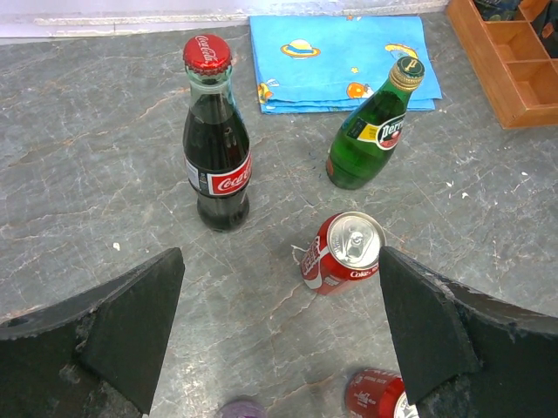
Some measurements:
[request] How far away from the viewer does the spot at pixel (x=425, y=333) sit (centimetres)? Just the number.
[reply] 9.8
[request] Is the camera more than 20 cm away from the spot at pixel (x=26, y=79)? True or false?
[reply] true
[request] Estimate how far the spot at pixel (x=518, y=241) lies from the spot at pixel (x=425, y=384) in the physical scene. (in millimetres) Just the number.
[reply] 445
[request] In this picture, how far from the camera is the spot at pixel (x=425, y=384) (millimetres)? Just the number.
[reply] 99
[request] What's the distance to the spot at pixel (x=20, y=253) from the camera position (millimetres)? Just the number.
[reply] 370
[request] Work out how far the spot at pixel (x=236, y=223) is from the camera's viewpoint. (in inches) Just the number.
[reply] 15.6
